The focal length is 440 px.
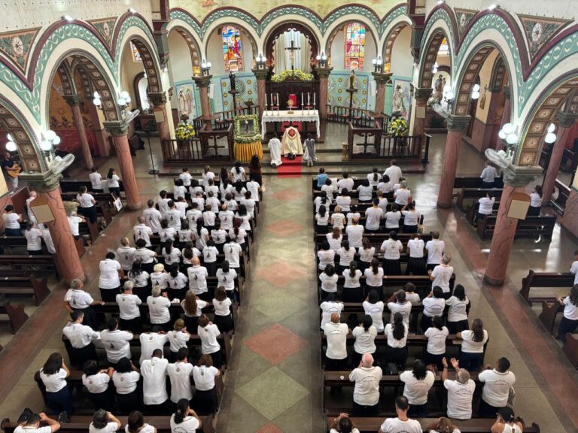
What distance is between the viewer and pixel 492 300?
10.4 metres

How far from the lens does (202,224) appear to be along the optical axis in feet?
36.2

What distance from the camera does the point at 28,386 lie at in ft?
27.4

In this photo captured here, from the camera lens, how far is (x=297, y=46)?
2570 centimetres

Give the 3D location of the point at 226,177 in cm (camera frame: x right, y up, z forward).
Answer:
(-196, 121, 1380)

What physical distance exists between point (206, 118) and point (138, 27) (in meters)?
6.77

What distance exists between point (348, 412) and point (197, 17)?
18743 mm

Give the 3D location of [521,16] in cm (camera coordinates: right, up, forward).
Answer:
(496, 428, 945)

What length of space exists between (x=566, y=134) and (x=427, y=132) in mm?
9492

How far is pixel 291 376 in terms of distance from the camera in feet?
27.6

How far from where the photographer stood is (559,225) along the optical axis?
13703 mm

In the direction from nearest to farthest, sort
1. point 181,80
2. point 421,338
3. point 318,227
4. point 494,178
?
point 421,338 < point 318,227 < point 494,178 < point 181,80

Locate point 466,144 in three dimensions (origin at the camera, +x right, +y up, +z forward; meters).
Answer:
(8.48, 3.44, 21.16)

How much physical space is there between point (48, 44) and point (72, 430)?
8.29 meters

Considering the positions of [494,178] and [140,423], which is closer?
[140,423]

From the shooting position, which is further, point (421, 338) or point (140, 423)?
point (421, 338)

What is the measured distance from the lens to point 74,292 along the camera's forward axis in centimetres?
844

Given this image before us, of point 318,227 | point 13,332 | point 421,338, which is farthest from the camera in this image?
point 318,227

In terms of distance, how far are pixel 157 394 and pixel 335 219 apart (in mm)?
6308

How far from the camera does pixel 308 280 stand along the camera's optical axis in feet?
36.9

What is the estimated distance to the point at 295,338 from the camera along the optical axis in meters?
9.34

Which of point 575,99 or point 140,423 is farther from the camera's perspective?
point 575,99

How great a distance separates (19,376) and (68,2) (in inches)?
345
